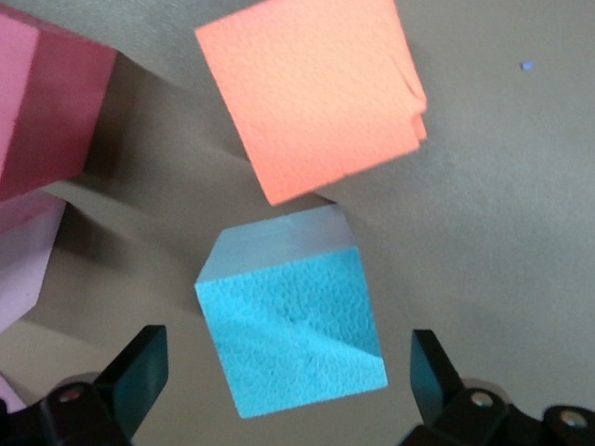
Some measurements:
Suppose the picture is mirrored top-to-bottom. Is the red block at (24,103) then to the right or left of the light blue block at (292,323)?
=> left
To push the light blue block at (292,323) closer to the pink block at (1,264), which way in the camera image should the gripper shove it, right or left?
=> left
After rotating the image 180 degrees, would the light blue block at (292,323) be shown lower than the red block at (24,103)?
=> no
